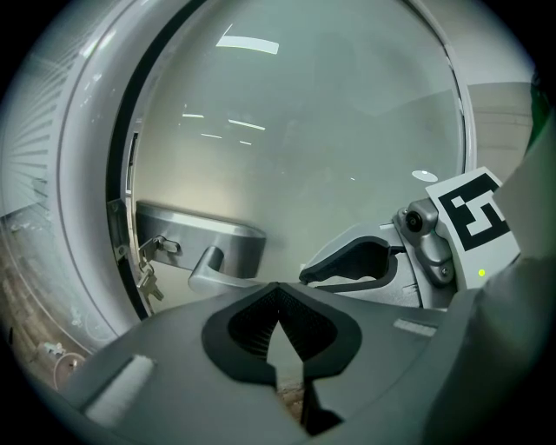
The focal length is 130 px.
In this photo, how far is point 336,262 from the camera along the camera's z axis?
11.9 centimetres

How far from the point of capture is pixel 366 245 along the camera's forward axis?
0.376 ft

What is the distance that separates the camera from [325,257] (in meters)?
0.119

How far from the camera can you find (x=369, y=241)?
0.111 meters

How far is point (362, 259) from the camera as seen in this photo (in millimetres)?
122

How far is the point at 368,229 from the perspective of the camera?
0.116 m
